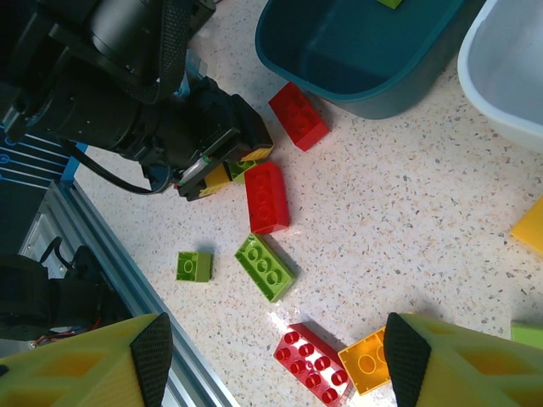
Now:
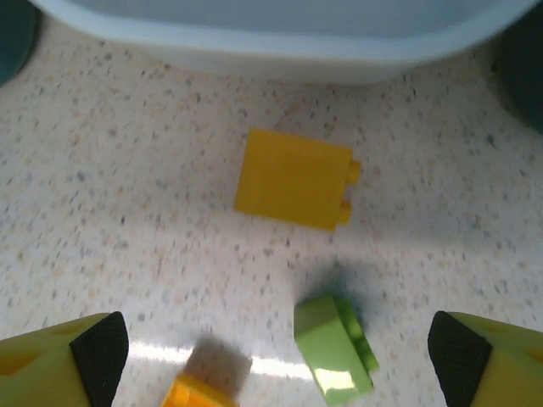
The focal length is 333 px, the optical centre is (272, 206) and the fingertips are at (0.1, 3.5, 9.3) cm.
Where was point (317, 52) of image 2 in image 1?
out of view
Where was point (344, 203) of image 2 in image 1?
out of view
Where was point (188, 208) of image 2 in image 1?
[464, 223]
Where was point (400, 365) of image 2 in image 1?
out of view
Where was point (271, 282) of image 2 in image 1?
[501, 295]
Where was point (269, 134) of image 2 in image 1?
out of view
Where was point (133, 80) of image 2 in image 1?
[467, 136]
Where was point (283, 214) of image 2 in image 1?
out of view
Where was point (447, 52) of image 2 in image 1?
out of view
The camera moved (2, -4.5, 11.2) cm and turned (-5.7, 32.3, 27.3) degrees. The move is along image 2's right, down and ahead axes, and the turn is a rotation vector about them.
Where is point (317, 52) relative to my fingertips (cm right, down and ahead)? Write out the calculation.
In image 1: out of view, so can't triangulate
Depth by eye ≈ 8.5 cm
Right of the camera = (x - centre x) × depth / focal length = (317 - 272) × 8.5 / 333 = 1.1 cm
Down from the camera = (y - centre y) × depth / focal length = (52 - 206) × 8.5 / 333 = -3.9 cm
From the fingertips = (right, down, depth) - fingertips = (1.1, -3.9, 8.5) - (0.1, 3.5, 9.3) = (1.0, -7.4, -0.8) cm
Is that point where the fingertips would close? no
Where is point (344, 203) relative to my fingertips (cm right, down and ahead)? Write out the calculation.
In image 1: out of view, so can't triangulate
Depth by eye ≈ 12.4 cm
Right of the camera = (x - centre x) × depth / focal length = (344 - 272) × 12.4 / 333 = 2.7 cm
Down from the camera = (y - centre y) × depth / focal length = (203 - 206) × 12.4 / 333 = -0.1 cm
From the fingertips = (right, down, depth) - fingertips = (2.7, -0.1, 12.4) - (0.1, 3.5, 9.3) = (2.6, -3.6, 3.1) cm
Is that point where the fingertips would close? no
